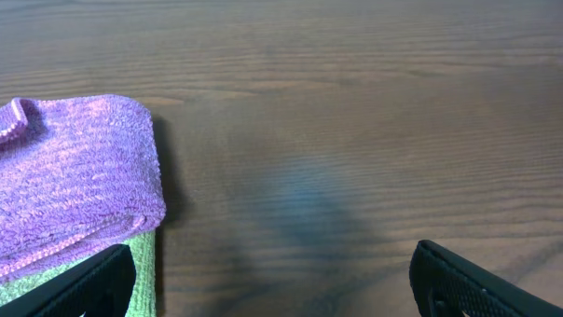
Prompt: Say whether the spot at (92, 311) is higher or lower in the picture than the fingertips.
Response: Lower.

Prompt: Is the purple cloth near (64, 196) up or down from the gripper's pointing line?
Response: Down.

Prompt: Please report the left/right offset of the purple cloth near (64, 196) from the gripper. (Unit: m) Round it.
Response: Left by 0.11m.

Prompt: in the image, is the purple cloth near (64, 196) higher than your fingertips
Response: Yes.

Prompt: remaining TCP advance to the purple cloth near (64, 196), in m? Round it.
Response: Approx. 0.06m.

